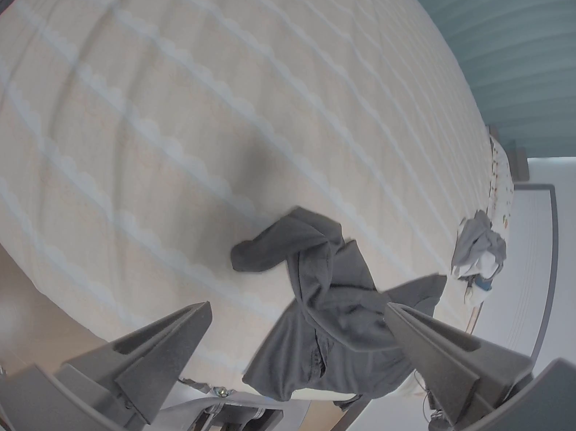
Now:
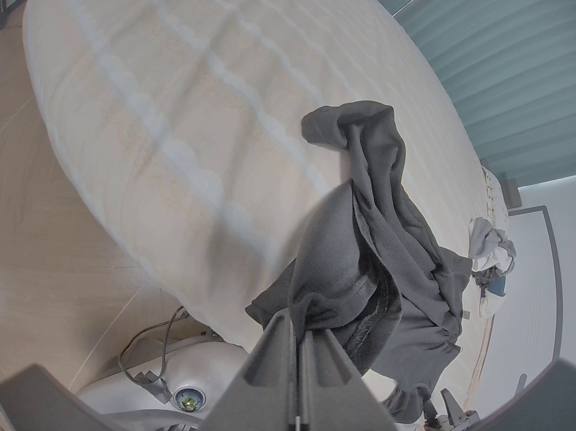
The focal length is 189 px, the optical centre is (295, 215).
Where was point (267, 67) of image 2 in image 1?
[179, 199]
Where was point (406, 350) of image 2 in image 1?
[353, 373]
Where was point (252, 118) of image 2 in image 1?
[181, 276]
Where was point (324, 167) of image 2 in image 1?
[257, 288]
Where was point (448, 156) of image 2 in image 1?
[441, 161]
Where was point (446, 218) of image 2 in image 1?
[422, 246]
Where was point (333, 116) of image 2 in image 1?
[251, 265]
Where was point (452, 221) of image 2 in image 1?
[431, 244]
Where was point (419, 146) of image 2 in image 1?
[396, 180]
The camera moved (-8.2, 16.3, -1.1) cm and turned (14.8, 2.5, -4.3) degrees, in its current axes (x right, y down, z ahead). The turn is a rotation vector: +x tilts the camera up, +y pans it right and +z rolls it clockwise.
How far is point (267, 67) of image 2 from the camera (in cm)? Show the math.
Same point in image 1: (179, 199)
Lens distortion: too large to triangulate
Depth by eye ≈ 15.7 cm
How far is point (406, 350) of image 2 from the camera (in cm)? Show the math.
Same point in image 1: (353, 373)
Lens distortion: too large to triangulate
Depth by eye ≈ 19.8 cm
